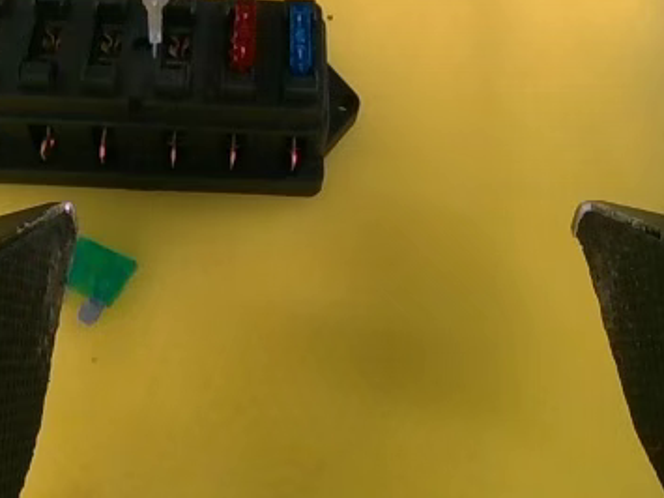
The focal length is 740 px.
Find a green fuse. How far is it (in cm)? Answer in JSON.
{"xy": [100, 272], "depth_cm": 17.6}
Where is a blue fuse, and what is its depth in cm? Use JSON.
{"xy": [300, 10], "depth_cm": 17.9}
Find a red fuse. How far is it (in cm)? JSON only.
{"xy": [242, 57], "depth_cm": 17.3}
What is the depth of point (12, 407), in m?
0.078
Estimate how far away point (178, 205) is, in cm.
19.1
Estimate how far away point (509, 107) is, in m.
0.208
